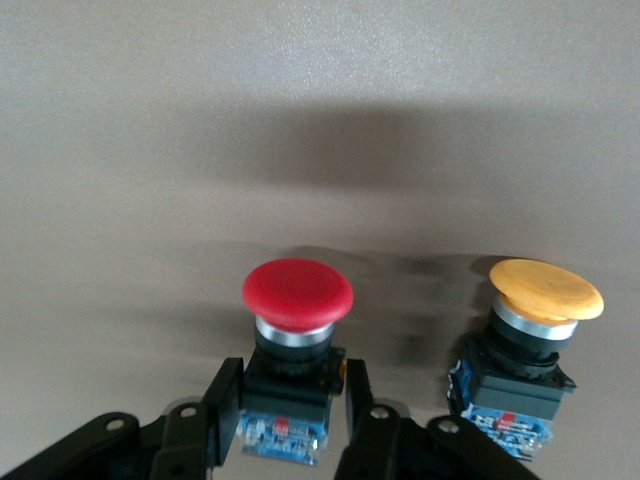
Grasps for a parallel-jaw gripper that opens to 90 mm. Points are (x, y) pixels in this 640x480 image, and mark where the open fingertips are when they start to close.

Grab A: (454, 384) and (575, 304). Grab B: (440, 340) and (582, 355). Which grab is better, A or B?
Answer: B

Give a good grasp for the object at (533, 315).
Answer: [[440, 334], [584, 359]]

